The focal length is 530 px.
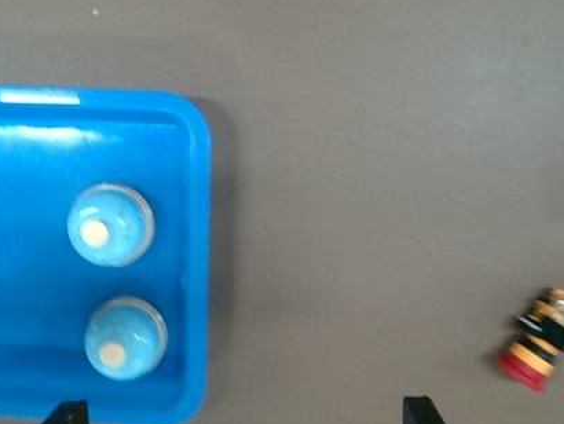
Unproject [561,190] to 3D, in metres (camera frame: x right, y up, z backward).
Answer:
(0.216, 0.016, -0.409)

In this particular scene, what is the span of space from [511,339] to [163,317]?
0.284 metres

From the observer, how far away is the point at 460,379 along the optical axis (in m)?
0.435

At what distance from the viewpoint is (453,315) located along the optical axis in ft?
1.403

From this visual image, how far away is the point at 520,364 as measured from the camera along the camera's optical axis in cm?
40.0

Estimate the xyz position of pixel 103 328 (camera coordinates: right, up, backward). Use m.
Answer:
(-0.137, -0.089, -0.408)

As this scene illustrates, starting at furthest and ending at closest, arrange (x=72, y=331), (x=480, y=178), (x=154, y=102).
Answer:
(x=72, y=331), (x=480, y=178), (x=154, y=102)

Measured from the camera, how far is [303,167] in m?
0.418

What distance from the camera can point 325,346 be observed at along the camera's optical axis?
0.438 m

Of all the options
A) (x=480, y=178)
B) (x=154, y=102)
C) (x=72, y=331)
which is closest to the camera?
(x=154, y=102)

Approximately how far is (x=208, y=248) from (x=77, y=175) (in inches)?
4.95

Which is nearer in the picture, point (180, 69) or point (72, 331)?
point (180, 69)

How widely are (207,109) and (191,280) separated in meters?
0.133

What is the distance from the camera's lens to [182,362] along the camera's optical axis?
438 mm

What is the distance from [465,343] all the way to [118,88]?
0.344 metres

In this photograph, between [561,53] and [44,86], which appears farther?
[44,86]

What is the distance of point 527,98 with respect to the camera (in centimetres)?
40.1

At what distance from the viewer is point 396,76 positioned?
1.326ft

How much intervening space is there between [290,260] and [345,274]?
0.045 m

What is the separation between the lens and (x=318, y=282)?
0.430m

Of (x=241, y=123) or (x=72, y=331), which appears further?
(x=72, y=331)

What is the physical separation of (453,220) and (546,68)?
0.133 meters

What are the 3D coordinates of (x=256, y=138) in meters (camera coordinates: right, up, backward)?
(-0.020, 0.057, -0.417)
